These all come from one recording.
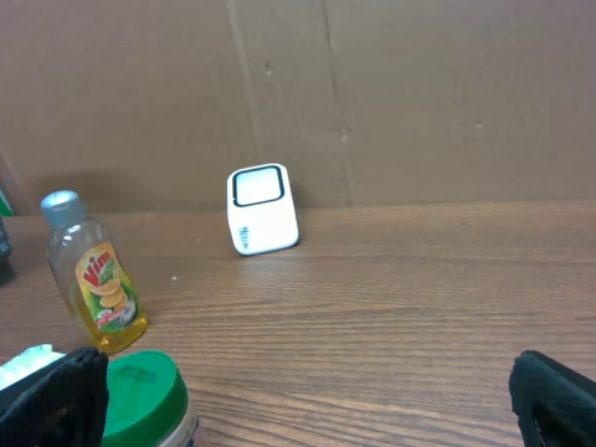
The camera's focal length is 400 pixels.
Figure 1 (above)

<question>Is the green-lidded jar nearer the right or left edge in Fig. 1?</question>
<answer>Left</answer>
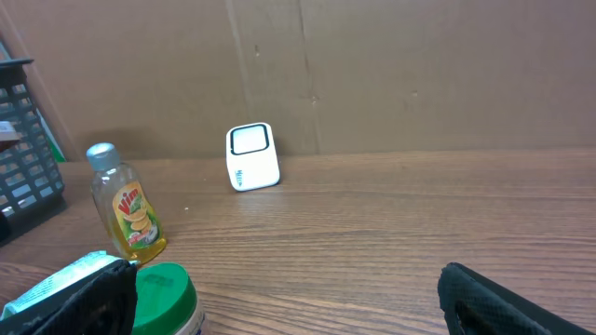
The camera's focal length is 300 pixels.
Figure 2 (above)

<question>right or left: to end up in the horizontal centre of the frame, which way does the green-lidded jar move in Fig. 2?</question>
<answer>Right</answer>
